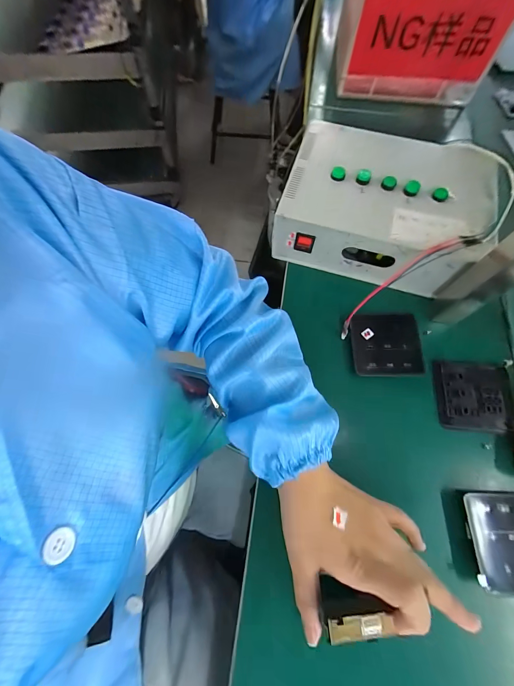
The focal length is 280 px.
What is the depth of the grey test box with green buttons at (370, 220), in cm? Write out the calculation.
Opposite edges: (283, 190), (494, 242)
Actual span ≈ 29.3 cm
Span in pixels = √((494 − 283)² + (242 − 190)²) = 217 px
Distance = focal length × actual span ÷ span in pixels = 280 × 29.3 ÷ 217 = 37.8 cm
